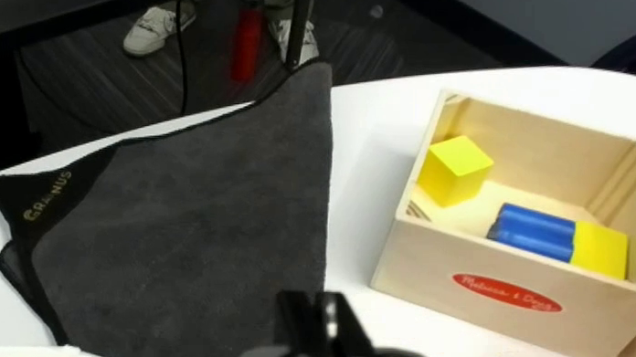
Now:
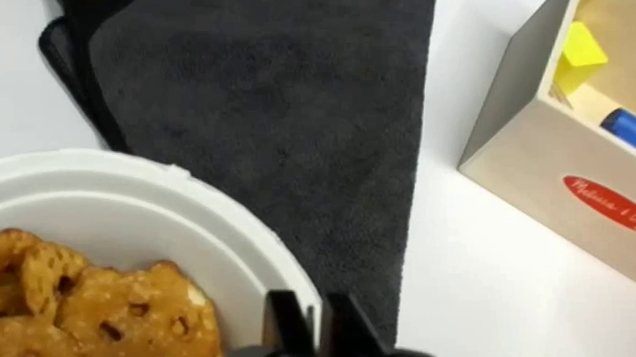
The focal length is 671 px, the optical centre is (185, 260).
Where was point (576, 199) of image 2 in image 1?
[471, 292]
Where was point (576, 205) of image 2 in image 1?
[474, 297]
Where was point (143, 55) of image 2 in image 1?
[77, 254]
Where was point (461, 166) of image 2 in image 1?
[370, 282]
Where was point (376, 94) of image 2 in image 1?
[279, 240]
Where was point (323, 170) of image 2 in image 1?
[236, 314]
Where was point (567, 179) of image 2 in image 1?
[455, 277]
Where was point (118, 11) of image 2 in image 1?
[56, 224]
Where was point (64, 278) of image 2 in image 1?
out of view
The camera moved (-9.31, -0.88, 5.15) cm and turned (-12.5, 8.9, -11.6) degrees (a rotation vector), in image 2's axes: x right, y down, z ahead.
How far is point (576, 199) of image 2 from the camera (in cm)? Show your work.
Same point in image 1: (471, 292)
Lens distortion: small
Corrected for the turn = (471, 292) rotated by (12.5, -8.9, 11.6) degrees = (359, 192)
Parallax in x = 359 − 576 = -217 px
Pixels from centre = 359 − 185 = 174 px
Depth = (focal length × move right − pixels from centre × move ahead) / parallax = (671 × (-9.31) − 174 × 5.15) / (-217) = (-6247.01 − 896.1) / (-217) = -7143.11 / (-217) = 32.9 cm
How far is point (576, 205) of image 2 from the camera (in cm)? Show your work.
Same point in image 1: (474, 297)
Lens distortion: small
Corrected for the turn = (474, 297) rotated by (12.5, -8.9, 11.6) degrees = (360, 197)
Parallax in x = 360 − 576 = -216 px
Pixels from centre = 360 − 185 = 175 px
Depth = (focal length × move right − pixels from centre × move ahead) / parallax = (671 × (-9.31) − 175 × 5.15) / (-216) = (-6247.01 − 901.25) / (-216) = -7148.26 / (-216) = 33.1 cm
